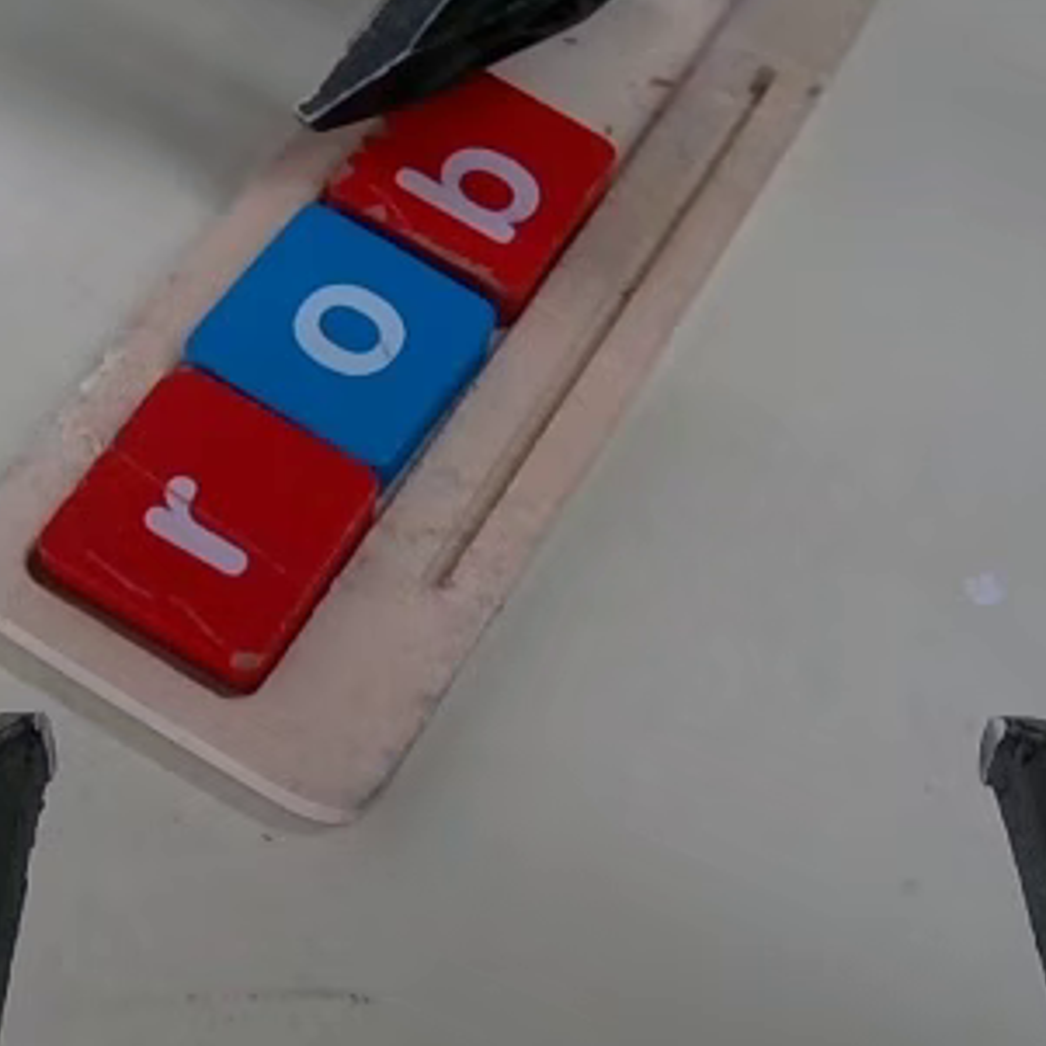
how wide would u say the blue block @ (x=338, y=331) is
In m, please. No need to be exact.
0.03 meters
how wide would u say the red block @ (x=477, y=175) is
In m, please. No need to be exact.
0.03 meters
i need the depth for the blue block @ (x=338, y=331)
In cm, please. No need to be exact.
18 centimeters
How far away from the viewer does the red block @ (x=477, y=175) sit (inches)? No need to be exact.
7 inches
